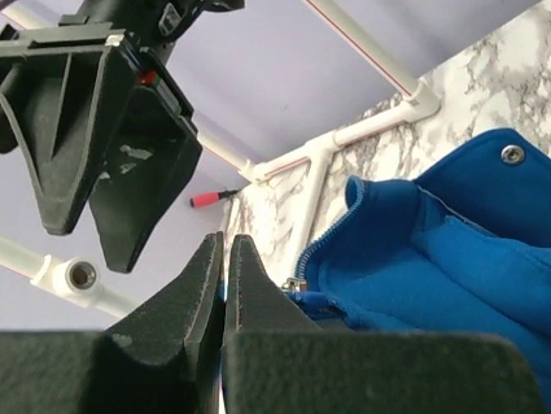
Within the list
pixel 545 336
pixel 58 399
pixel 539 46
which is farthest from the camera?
pixel 539 46

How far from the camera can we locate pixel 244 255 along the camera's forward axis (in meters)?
0.125

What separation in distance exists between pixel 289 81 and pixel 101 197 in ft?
2.071

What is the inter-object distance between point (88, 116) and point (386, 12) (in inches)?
24.42

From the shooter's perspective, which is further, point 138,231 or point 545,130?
point 545,130

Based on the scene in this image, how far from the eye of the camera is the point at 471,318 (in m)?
0.231

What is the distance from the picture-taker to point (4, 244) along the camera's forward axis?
0.485 m

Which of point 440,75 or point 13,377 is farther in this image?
point 440,75

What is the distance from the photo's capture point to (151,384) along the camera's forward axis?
0.046 meters

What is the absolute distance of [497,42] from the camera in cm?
67.4

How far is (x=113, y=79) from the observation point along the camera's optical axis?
0.213 meters

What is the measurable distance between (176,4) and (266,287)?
9.13 inches

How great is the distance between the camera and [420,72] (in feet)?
2.640

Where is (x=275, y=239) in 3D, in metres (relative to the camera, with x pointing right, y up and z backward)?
(-0.001, -0.052, -0.837)

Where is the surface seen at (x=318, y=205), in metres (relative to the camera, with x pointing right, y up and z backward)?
(0.065, 0.003, -0.791)

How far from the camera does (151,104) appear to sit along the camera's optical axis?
0.249 meters

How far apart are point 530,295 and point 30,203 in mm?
732

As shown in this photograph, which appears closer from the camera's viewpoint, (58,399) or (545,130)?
(58,399)

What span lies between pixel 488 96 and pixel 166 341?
2.120 ft

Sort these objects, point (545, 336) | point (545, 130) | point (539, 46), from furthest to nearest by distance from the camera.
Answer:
point (539, 46)
point (545, 130)
point (545, 336)

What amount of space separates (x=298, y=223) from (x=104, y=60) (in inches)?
22.81

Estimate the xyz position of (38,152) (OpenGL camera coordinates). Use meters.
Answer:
(-0.104, 0.024, -0.216)

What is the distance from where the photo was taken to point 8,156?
2.534 ft
